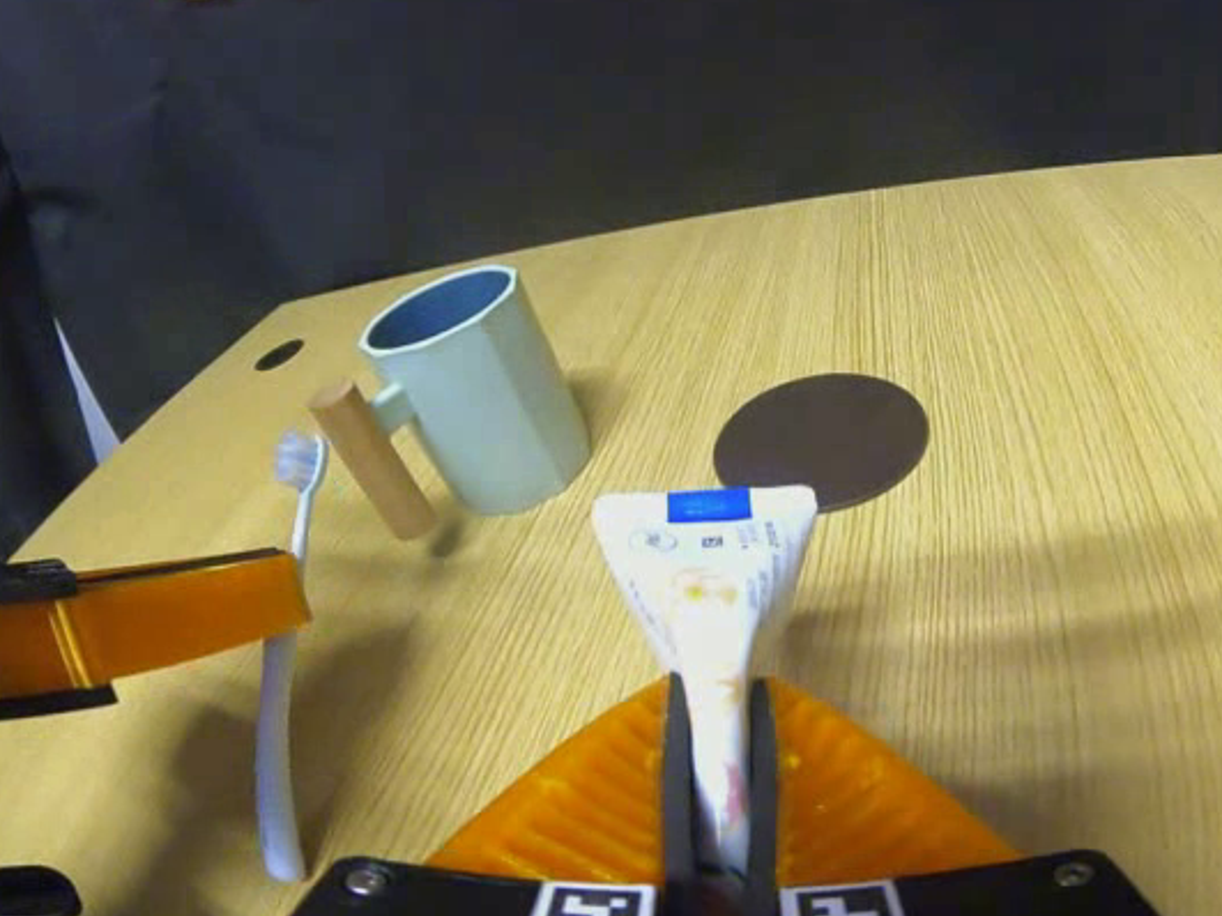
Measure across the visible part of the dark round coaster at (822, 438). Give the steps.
True size: about 8.7 cm
Edges: (716, 443), (926, 443)
Size in the image = 926 - 716 = 210 px
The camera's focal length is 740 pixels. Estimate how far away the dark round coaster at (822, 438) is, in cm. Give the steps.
Distance from the camera = focal length * true size / size in the image = 740 * 8.7 / 210 = 30.7 cm
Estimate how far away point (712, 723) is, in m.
0.114
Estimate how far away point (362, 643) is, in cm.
25.5
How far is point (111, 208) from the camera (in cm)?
49.1
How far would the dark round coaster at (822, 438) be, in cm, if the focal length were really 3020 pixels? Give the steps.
Distance from the camera = focal length * true size / size in the image = 3020 * 8.7 / 210 = 125.1 cm
